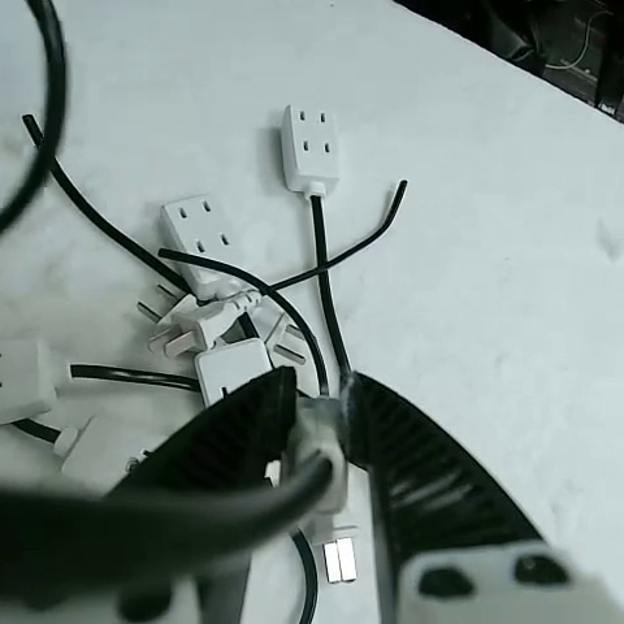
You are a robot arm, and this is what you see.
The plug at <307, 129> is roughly 3.1 centimetres across.
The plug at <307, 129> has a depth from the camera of 32.6 centimetres.
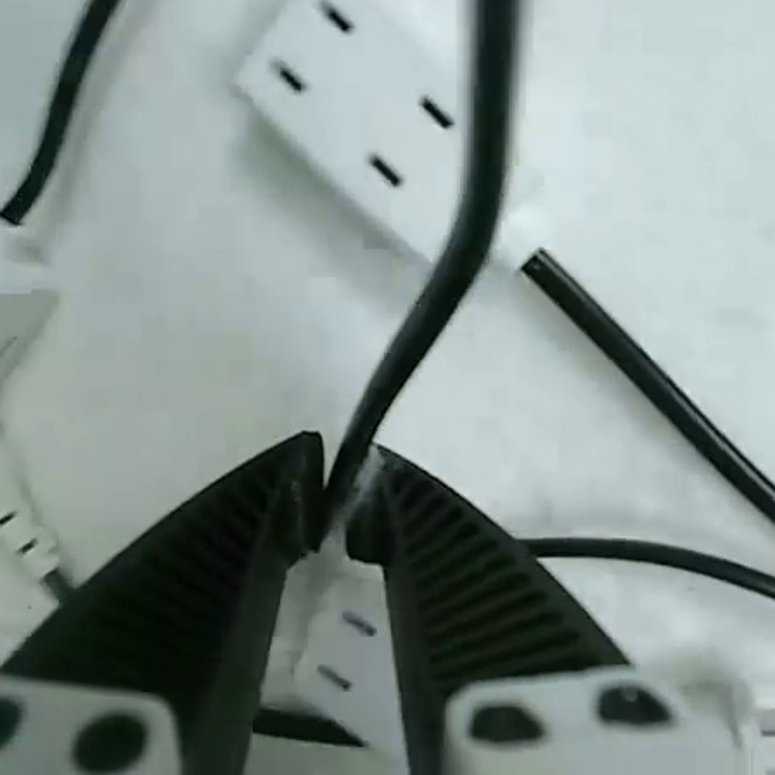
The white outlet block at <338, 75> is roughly 2.5 centimetres across.
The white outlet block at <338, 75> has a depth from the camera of 12.3 centimetres.
